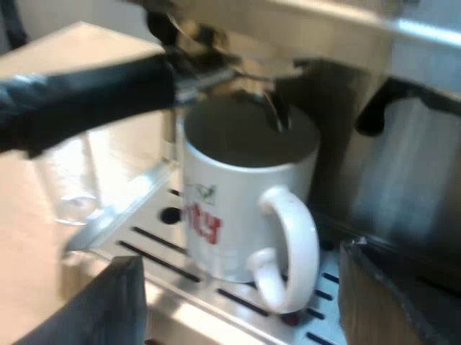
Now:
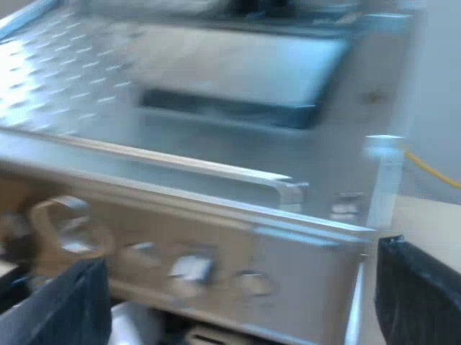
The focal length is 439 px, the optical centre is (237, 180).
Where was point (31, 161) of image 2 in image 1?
out of view
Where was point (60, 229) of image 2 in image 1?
out of view
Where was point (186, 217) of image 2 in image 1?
out of view
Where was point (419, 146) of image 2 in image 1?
out of view
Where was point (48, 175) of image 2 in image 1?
out of view
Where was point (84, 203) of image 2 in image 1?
out of view
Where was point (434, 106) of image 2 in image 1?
out of view
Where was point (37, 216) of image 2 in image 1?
out of view
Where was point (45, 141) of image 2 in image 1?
out of view
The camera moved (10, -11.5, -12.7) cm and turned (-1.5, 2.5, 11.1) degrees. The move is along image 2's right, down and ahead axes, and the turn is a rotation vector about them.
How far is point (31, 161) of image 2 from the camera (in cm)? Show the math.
Same point in image 1: out of view, so can't triangulate
Depth ≈ 22.2 cm
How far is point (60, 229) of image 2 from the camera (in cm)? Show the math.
Same point in image 1: out of view, so can't triangulate
Depth ≈ 25.1 cm
